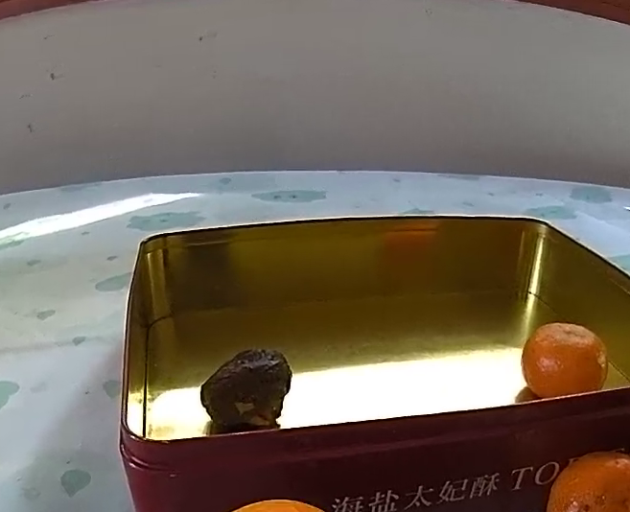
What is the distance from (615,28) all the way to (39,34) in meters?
0.737

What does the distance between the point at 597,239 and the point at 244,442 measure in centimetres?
42.4

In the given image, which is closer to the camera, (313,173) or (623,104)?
(313,173)

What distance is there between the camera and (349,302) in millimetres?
337

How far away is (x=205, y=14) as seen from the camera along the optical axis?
66.7cm

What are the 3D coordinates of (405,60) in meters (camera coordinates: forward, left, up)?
(0.702, -0.112, 0.245)

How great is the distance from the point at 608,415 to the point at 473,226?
177 mm

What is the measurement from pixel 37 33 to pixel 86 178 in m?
0.207

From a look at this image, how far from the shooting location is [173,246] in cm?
30.1

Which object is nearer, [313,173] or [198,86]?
[313,173]

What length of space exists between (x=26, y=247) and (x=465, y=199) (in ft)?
1.305

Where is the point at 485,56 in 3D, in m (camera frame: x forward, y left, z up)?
(0.703, -0.216, 0.262)

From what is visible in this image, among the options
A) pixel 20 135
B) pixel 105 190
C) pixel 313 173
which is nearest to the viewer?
pixel 105 190

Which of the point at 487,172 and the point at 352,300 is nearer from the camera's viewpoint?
the point at 352,300

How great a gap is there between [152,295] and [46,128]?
1.658 feet

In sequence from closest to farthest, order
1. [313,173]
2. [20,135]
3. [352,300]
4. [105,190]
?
[352,300] → [105,190] → [313,173] → [20,135]

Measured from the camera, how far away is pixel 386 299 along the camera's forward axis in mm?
341

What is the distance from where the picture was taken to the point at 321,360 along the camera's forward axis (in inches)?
10.98

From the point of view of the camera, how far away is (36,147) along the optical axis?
2.295ft

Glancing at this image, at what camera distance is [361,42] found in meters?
0.691

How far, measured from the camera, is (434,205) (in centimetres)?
53.6

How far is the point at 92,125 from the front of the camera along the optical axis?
0.699 m

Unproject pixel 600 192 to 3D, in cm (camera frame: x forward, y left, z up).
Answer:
(63.2, -33.1, 8.9)
